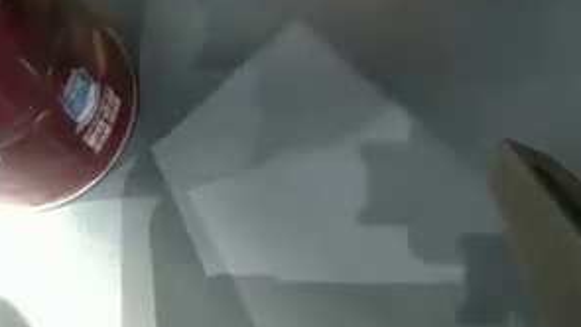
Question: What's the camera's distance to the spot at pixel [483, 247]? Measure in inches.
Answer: 7.5 inches.

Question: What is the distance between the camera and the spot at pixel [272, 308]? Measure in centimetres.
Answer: 18.4 centimetres.

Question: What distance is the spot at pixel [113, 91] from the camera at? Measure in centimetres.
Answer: 17.6 centimetres.

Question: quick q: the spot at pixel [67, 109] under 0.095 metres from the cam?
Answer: Nope.

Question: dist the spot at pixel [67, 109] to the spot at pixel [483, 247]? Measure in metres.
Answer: 0.121 metres.

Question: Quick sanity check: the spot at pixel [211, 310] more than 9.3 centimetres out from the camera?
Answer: Yep.

